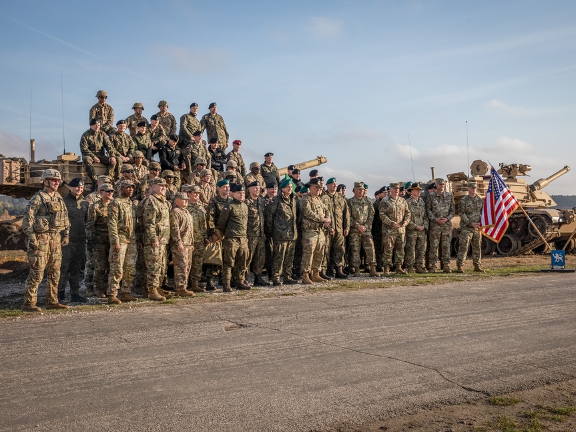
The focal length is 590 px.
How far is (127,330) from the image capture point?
22.4ft

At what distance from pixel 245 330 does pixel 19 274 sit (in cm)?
818

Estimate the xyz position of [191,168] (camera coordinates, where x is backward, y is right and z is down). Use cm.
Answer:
(-1378, -227, -111)

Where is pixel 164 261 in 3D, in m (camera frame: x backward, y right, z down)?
(-9.90, -2.08, 0.76)

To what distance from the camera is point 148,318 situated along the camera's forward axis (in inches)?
298

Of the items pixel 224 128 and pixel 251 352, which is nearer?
pixel 251 352

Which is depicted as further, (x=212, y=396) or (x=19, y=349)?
(x=19, y=349)

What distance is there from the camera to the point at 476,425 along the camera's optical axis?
13.4ft

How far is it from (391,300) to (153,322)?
3720 millimetres

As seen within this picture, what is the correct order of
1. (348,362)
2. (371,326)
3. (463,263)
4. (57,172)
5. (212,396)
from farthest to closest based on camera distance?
(463,263) → (57,172) → (371,326) → (348,362) → (212,396)

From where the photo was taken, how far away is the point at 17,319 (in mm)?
7580

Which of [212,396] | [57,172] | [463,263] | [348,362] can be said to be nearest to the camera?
[212,396]

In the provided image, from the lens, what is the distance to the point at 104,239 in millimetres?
9495

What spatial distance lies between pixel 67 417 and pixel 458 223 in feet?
54.7

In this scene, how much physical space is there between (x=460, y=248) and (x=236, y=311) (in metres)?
7.28

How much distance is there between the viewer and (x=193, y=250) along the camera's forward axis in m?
10.2

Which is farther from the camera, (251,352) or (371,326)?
(371,326)

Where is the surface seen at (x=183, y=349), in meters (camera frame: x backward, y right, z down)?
(-6.01, -1.06, 1.36)

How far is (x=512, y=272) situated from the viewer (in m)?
13.5

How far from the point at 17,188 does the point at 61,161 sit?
1.37 meters

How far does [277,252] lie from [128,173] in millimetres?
3094

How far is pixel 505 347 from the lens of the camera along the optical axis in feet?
20.2

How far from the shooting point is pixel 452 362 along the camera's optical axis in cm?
559
